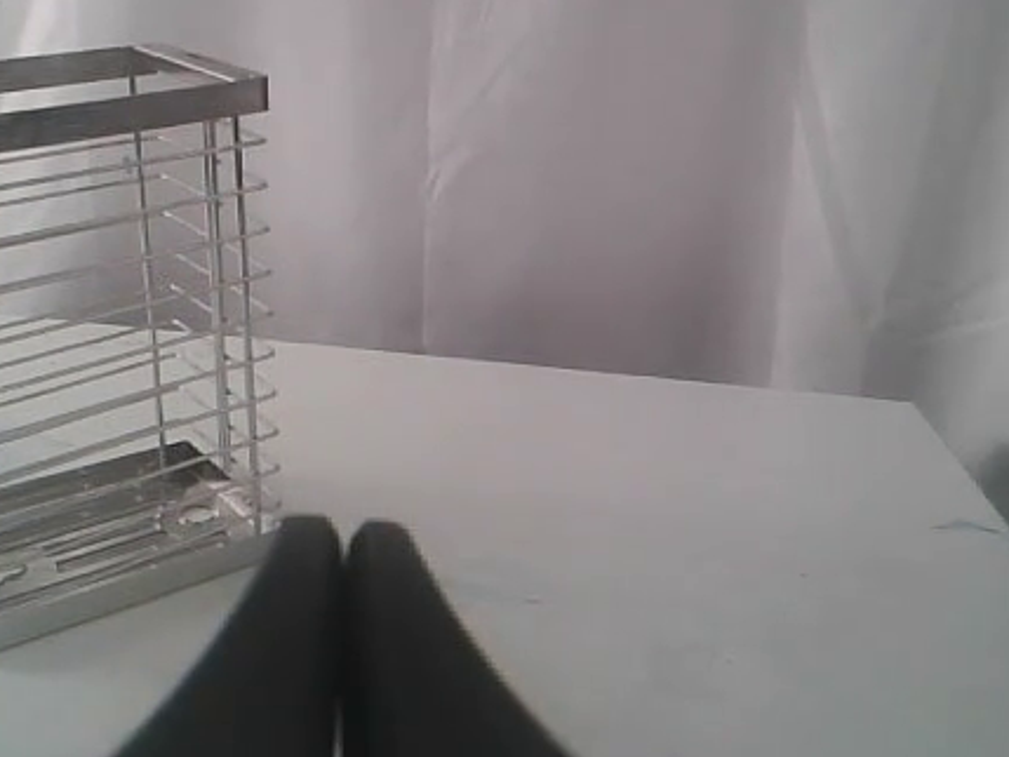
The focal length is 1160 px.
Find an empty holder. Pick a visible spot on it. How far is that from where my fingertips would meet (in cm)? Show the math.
Where the fingertips would meet: at (337, 601), depth ≈ 12.0 cm
Empty holder: at (43, 351), depth ≈ 72.0 cm
Forward = object depth - fingertip depth = 72.0 - 12.0 = 60.0 cm
Right of the fingertips ≈ -18.5 cm
Down from the fingertips ≈ 0.4 cm
Distance = √(forward² + right² + down²) = √(60.0² + (-18.5)² + 0.4²) = 62.8 cm
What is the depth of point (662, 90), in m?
0.68
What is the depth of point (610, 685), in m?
0.43
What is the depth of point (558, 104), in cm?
69.3
